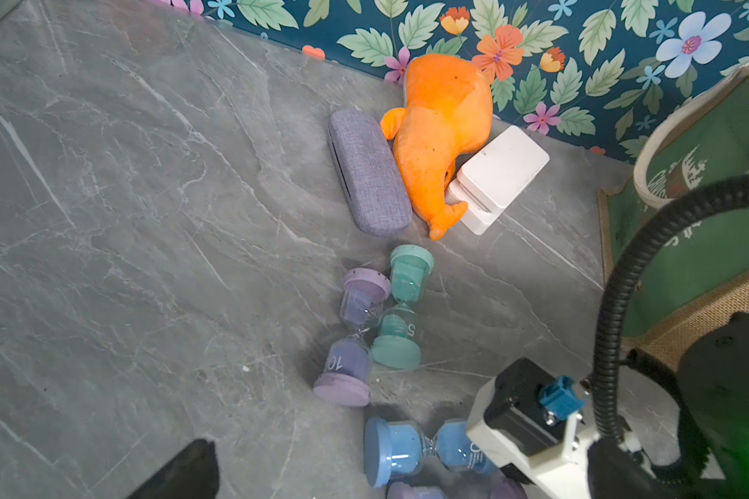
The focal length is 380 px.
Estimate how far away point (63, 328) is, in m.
0.269
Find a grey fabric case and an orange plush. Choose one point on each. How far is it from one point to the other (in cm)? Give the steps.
Grey fabric case: at (367, 169), depth ~ 39.1 cm
Orange plush: at (443, 122), depth ~ 42.4 cm
Gap in the image plane ~ 9.8 cm
Depth gap = 42.4 - 39.1 = 3.3 cm
Distance = sqrt(gap in the image plane**2 + depth gap**2) = sqrt(9.8**2 + 3.3**2) = 10.3 cm
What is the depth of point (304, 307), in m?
0.337
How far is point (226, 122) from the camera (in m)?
0.407
